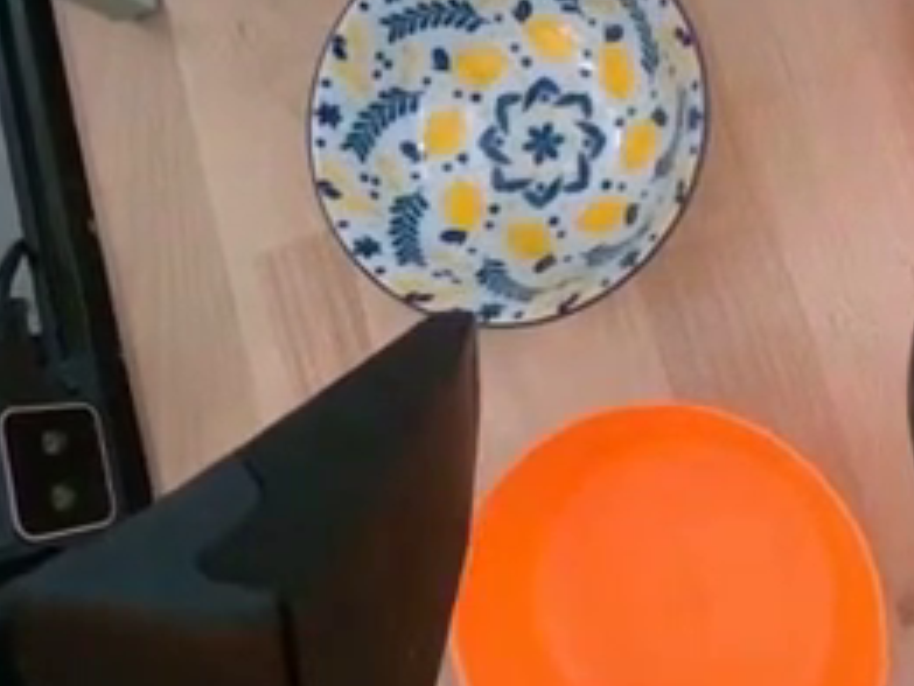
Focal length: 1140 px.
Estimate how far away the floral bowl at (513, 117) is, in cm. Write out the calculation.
Real size ≈ 12.3 cm
Edge pixels: (313, 79), (701, 156)
Size in the image = √((701 − 313)² + (156 − 79)²) = 396 px
Depth = focal length × real size / size in the image = 1140 × 12.3 / 396 = 35.4 cm
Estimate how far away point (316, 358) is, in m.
0.40
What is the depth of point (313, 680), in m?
0.06
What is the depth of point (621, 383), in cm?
37.2
